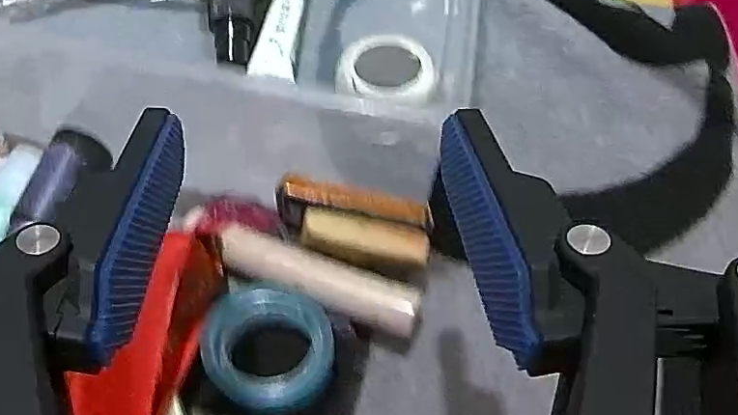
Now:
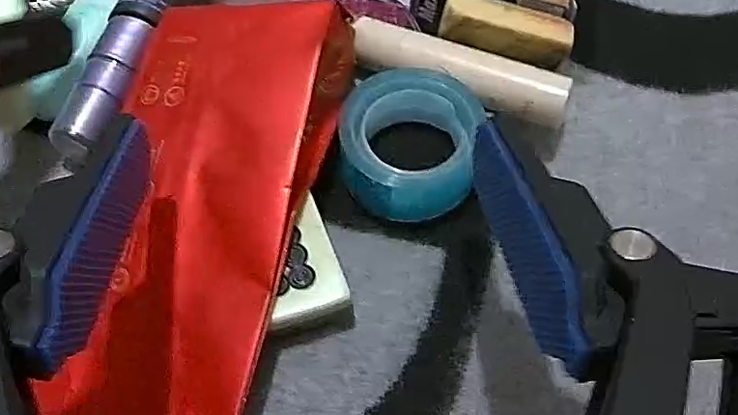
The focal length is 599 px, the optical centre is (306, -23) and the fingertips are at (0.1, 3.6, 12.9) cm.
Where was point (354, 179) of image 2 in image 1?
[214, 389]
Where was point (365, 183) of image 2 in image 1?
[224, 393]
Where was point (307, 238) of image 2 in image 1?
out of view
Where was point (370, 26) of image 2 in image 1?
[238, 236]
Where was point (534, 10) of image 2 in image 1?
[387, 226]
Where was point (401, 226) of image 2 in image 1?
out of view
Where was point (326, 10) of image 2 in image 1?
[184, 246]
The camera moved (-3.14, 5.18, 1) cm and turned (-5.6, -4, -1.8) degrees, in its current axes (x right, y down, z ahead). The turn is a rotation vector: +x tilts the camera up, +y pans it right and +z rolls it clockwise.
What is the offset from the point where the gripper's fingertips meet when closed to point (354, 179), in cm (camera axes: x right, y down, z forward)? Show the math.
Same point in image 1: (214, 389)
Lens distortion: too large to triangulate
Depth ≈ 14.3 cm
Right of the camera ≈ 1.2 cm
Down from the camera ≈ 5.0 cm
Offset = (right, down, depth) − fingertips = (1.2, 5.0, 14.3) − (0.1, 3.6, 12.9) = (1.1, 1.4, 1.4) cm
If I closed now, would that point be between the fingertips? maybe
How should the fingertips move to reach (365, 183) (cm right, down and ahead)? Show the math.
Same point in image 1: (224, 393)
Lens distortion: too large to triangulate
Depth ≈ 14.1 cm
Right of the camera ≈ 1.5 cm
Down from the camera ≈ 5.1 cm
Offset = (right, down, depth) − fingertips = (1.5, 5.1, 14.1) − (0.1, 3.6, 12.9) = (1.4, 1.5, 1.2) cm
If I closed now, would that point be between the fingertips? maybe
